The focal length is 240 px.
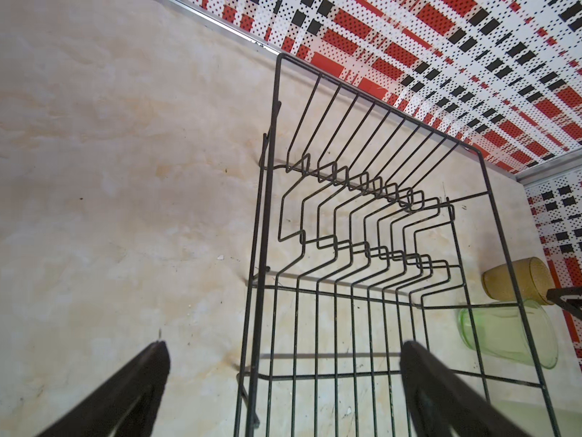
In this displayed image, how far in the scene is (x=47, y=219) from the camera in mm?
214

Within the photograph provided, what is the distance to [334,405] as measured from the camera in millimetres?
281

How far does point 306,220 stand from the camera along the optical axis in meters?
0.339

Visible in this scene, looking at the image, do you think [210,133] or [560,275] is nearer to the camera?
[210,133]

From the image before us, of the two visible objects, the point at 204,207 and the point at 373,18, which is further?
the point at 373,18

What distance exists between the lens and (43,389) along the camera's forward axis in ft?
0.604

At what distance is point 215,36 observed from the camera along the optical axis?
0.365 m

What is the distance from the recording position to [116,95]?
10.76 inches

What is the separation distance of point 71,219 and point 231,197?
156mm

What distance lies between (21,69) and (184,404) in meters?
0.347

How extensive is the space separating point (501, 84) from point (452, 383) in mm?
654

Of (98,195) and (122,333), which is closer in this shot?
(122,333)

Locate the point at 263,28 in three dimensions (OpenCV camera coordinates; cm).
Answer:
(-4.9, -31.5, 42.9)

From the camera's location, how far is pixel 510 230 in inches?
23.25

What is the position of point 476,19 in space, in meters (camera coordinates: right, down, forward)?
(0.301, -0.304, 0.405)

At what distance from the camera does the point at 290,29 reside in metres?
0.432

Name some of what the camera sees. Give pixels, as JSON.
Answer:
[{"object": "black wire dish rack", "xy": [270, 189]}]

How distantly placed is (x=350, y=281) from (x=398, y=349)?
11.1 cm
